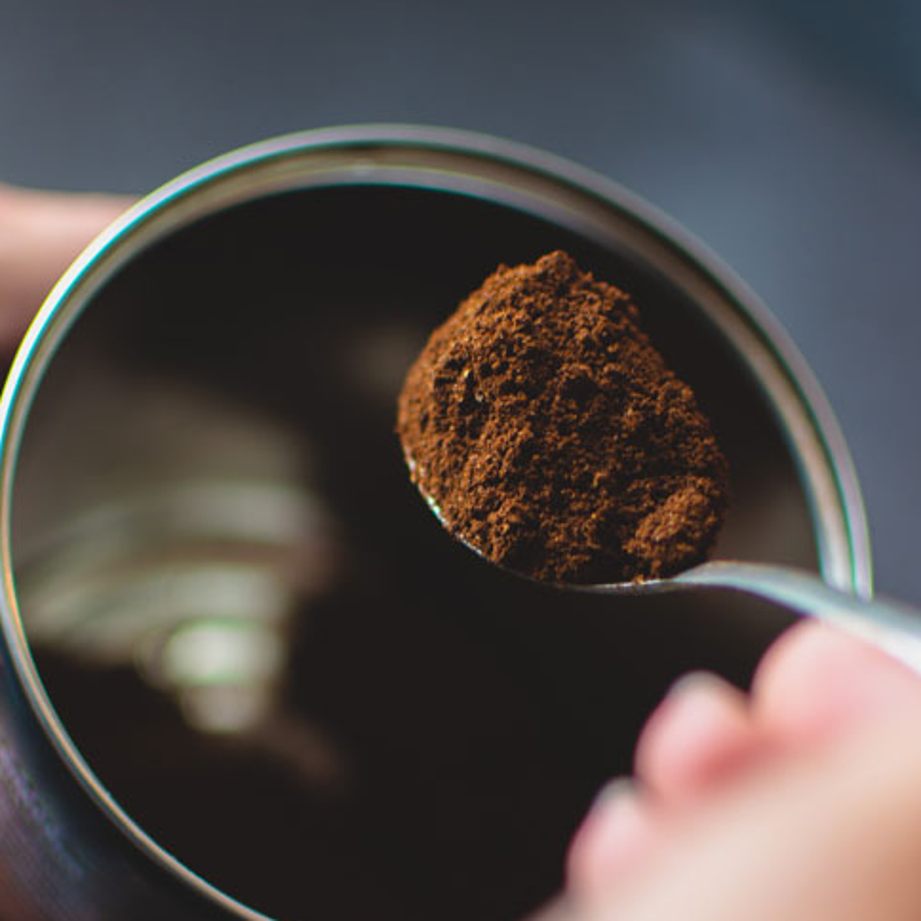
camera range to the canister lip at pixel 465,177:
10in
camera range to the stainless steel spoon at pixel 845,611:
9in
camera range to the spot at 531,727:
12in
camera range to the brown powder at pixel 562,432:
9in
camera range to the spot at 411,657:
13in
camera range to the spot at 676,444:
9in
